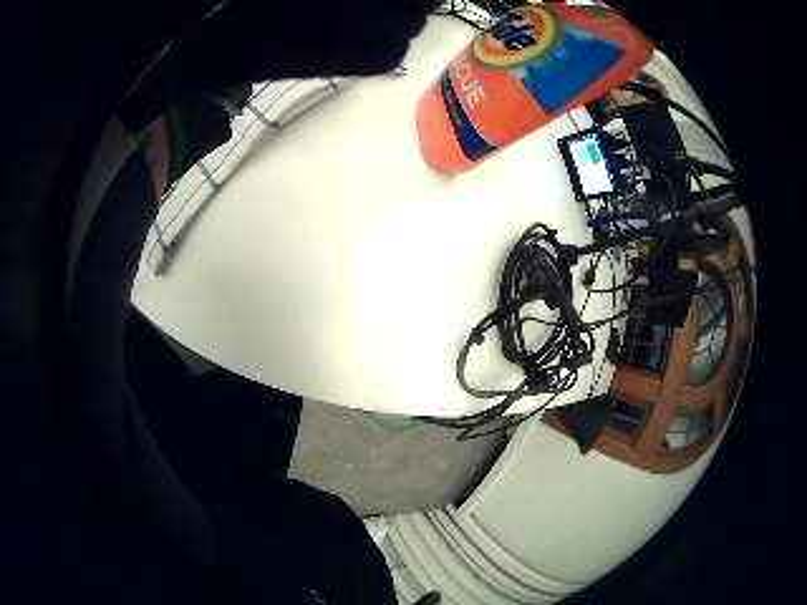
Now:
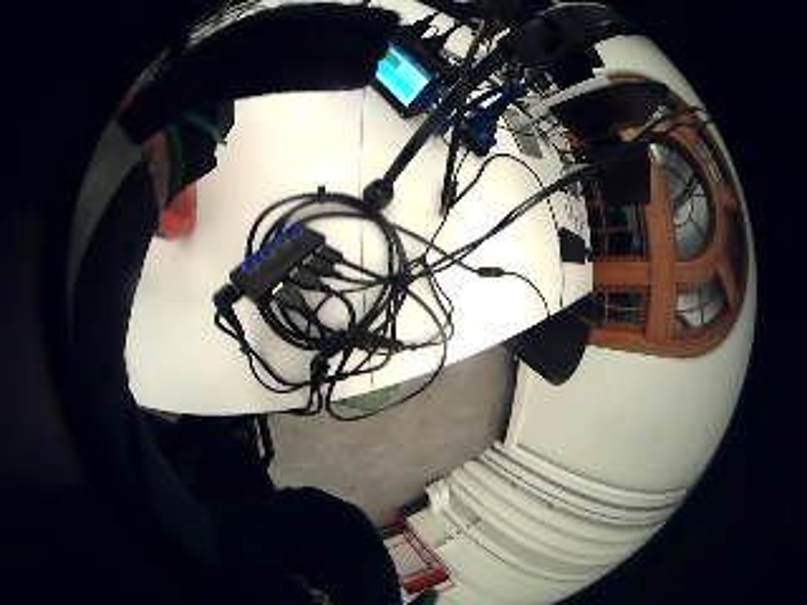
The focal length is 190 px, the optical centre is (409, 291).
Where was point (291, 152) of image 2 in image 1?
[532, 180]
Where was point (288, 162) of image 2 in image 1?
[531, 187]
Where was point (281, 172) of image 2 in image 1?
[526, 191]
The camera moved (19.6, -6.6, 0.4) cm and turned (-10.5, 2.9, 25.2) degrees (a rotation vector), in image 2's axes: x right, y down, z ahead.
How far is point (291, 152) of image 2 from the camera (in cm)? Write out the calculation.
In image 1: (532, 180)
Lens distortion: too large to triangulate
Depth by eye ≈ 15.8 cm
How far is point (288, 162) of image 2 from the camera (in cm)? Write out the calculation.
In image 1: (531, 187)
Lens distortion: too large to triangulate
Depth by eye ≈ 15.8 cm
